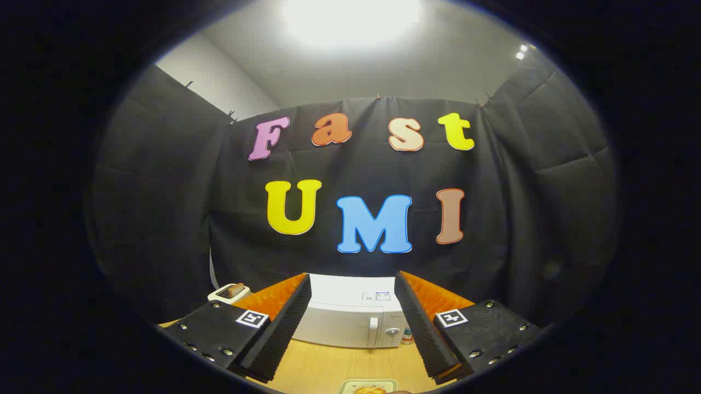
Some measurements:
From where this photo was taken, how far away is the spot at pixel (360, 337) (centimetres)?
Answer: 41.0 cm
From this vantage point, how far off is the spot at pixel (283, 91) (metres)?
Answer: 1.855 m
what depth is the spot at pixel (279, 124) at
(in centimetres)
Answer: 93.0 cm
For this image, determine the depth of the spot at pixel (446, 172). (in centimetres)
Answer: 76.5 cm
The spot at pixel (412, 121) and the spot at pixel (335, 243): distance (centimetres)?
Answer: 81.6 cm
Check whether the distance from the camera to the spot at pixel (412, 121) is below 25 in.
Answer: No
